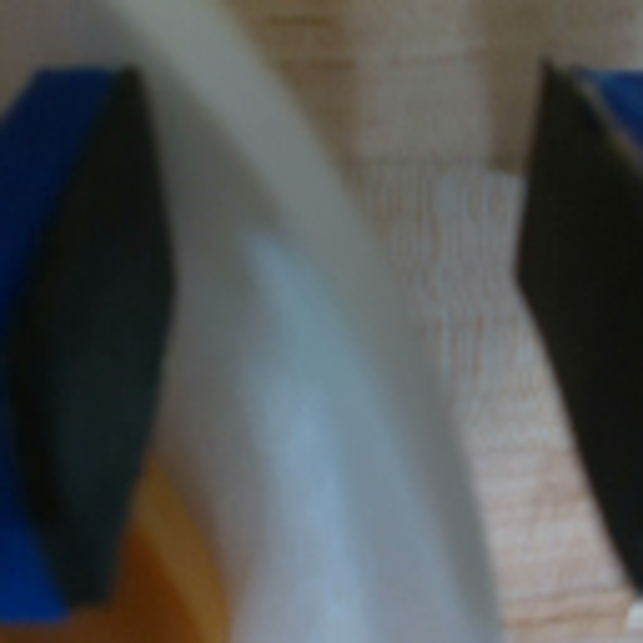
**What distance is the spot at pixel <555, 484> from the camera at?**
10.1 cm

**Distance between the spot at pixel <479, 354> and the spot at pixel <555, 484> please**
2.0 cm

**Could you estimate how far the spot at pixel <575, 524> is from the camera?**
10.4 cm

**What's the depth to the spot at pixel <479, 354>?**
9.9 cm

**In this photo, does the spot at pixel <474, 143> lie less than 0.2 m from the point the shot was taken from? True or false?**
True

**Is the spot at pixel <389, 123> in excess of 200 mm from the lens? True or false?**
False

